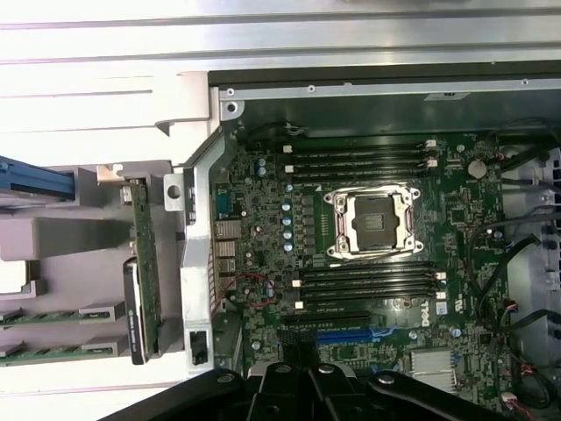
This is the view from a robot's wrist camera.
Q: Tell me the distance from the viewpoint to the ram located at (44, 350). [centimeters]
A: That's 35.2 centimeters.
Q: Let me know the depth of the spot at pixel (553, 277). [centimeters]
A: Close to 37.7 centimeters.
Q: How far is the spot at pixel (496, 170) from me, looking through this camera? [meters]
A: Estimated at 0.368 meters.
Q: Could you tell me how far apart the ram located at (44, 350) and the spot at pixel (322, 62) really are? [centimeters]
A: roughly 42.7 centimeters
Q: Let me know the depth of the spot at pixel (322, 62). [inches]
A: About 15.2 inches.
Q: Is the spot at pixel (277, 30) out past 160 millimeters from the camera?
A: yes
